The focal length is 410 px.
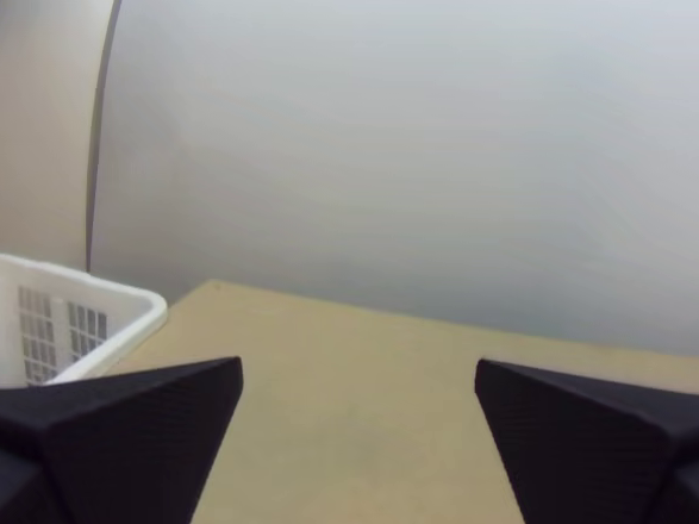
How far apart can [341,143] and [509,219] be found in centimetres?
30.4

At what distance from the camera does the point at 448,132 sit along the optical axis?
0.62 metres

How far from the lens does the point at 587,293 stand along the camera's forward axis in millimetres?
650

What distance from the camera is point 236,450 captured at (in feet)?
0.86

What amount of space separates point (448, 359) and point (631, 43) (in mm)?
646

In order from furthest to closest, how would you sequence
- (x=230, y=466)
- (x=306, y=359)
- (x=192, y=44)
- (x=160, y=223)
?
(x=160, y=223) → (x=192, y=44) → (x=306, y=359) → (x=230, y=466)

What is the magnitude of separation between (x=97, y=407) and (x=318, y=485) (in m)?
0.23

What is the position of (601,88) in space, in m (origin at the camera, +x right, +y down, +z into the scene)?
(0.433, -0.300, 0.565)

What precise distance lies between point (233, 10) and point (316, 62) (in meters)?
0.20

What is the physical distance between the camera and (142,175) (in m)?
0.71

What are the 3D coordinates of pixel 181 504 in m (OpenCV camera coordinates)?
(-0.037, 0.052, 0.073)

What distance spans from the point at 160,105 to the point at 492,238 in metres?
0.65

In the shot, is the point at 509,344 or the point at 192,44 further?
the point at 192,44

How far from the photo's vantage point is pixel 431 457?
0.936ft

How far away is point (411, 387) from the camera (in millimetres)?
386

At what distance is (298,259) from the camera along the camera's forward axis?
0.70m

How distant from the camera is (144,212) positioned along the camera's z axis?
72.9cm

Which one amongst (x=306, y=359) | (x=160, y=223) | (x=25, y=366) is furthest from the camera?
(x=160, y=223)

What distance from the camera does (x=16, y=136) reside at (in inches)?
29.37

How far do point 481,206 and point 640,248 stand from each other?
32.4cm

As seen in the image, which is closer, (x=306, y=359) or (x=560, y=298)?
(x=306, y=359)

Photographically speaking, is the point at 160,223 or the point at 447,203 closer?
the point at 447,203

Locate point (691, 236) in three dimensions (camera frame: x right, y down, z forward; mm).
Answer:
(664, -52, 595)
